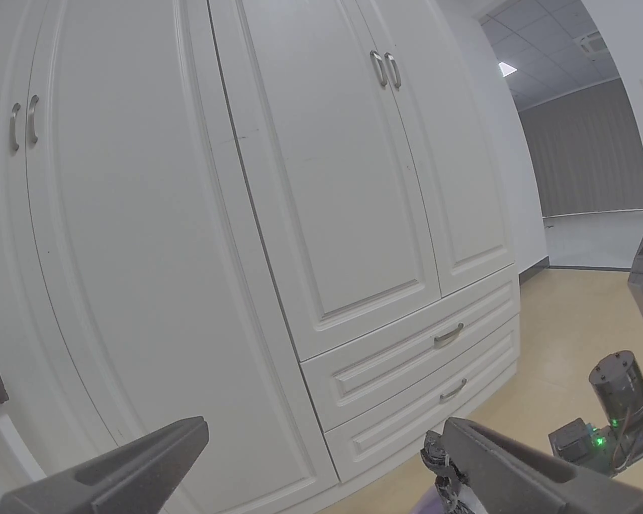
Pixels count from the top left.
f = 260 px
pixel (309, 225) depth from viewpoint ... 499 millimeters
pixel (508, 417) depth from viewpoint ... 607 millimeters
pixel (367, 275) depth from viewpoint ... 543 millimeters
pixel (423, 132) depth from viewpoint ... 622 millimeters
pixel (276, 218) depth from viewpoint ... 475 millimeters
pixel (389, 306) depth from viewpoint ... 561 millimeters
